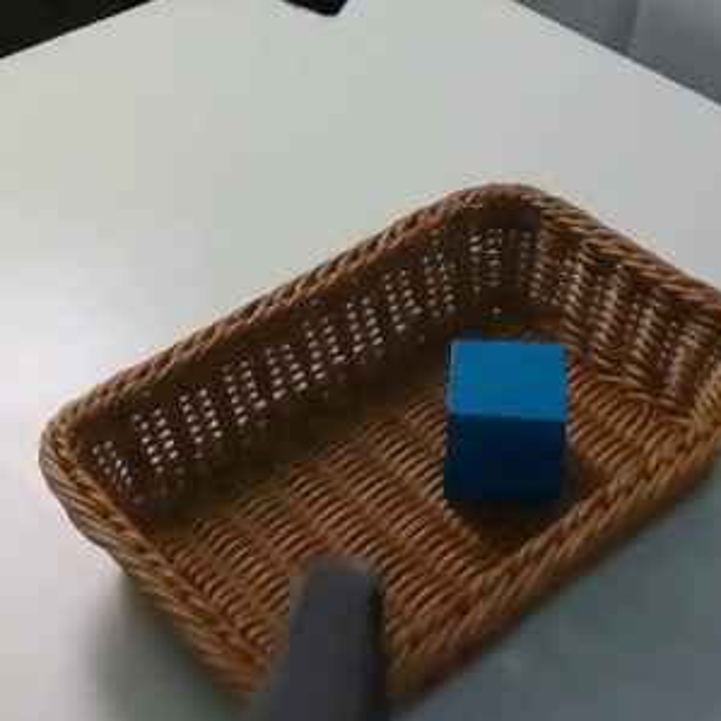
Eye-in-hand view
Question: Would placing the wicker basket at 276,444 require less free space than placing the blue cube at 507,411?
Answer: No

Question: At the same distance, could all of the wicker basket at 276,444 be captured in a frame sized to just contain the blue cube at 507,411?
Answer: No

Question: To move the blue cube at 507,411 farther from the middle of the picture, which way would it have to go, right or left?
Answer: Right

